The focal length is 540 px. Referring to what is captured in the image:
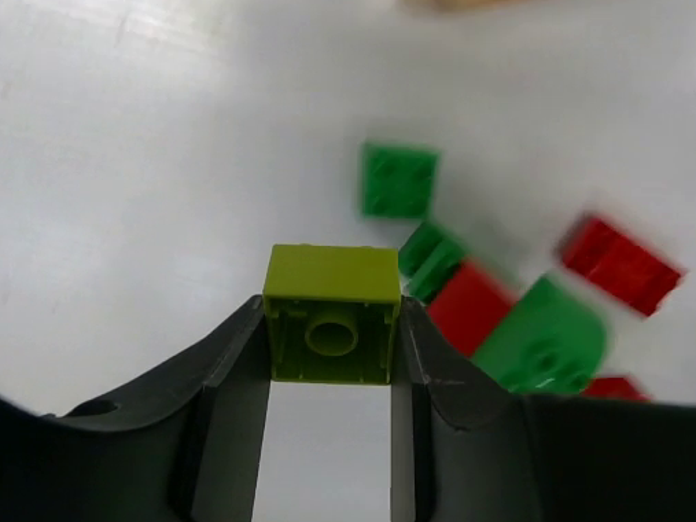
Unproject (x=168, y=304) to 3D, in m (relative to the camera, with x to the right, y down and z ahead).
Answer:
(-0.087, 0.021, 0.261)

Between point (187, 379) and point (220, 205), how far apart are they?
0.167 meters

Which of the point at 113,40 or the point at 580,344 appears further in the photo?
the point at 113,40

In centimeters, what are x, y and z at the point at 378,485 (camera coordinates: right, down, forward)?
(1.8, 13.5, 32.6)

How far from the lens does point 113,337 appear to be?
26.3 cm

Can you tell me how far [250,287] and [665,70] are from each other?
0.224 meters

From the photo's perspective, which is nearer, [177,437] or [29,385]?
[177,437]

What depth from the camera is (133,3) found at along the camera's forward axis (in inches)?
8.26

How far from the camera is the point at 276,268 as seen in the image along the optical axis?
0.135 meters

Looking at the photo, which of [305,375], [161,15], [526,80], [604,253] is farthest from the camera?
[604,253]

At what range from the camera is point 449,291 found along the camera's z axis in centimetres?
21.3

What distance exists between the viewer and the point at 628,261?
0.269 m

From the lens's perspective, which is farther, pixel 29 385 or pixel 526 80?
pixel 29 385

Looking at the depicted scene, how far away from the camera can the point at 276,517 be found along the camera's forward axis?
324mm

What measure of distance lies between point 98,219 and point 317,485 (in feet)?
0.639

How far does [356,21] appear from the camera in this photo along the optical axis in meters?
0.225

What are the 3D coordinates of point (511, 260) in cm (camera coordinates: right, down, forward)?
(8.5, 0.0, 28.0)

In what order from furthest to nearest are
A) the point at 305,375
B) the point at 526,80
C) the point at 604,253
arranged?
1. the point at 604,253
2. the point at 526,80
3. the point at 305,375

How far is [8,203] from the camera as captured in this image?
0.232 m

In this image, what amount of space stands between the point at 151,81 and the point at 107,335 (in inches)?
4.87

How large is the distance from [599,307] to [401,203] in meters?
0.141

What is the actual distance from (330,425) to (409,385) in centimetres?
22.7

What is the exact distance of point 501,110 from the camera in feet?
0.816
